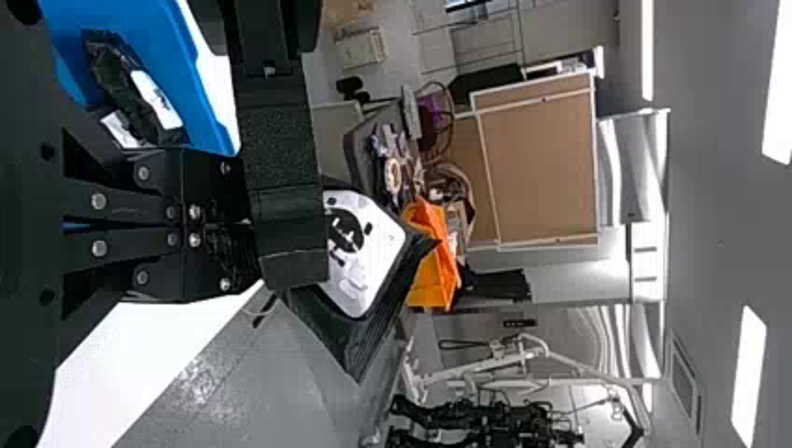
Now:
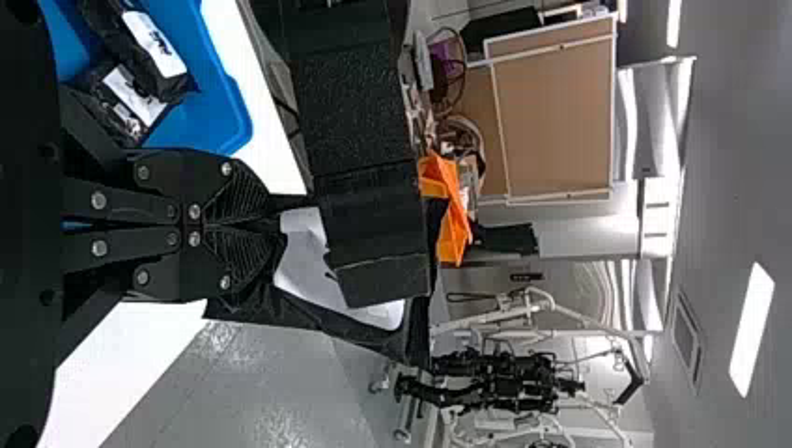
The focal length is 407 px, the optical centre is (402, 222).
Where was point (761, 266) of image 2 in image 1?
[752, 310]
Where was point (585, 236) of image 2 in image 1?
[577, 281]
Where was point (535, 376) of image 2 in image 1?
[531, 427]
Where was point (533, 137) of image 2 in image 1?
[520, 184]
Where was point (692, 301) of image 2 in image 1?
[687, 346]
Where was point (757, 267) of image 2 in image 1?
[748, 312]
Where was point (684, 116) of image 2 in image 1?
[664, 163]
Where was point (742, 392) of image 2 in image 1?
[746, 443]
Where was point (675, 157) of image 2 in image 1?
[659, 202]
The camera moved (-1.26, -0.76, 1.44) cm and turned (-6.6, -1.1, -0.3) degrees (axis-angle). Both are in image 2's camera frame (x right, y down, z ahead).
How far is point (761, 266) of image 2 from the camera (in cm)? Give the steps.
Same point in image 1: (752, 310)
Lens distortion: small
Corrected for the turn = (752, 310) rotated by (6.6, 1.1, 0.3) degrees = (759, 265)
Disparity in x = 759 − 761 = -2 px, too small to triangulate
Estimated depth ≈ 286.2 cm
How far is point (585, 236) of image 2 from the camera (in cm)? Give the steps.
Same point in image 1: (577, 281)
Lens distortion: small
Corrected for the turn = (577, 281) rotated by (6.6, 1.1, 0.3) degrees = (584, 235)
Disparity in x = 584 − 585 = -1 px, too small to triangulate
Estimated depth ≈ 468.9 cm
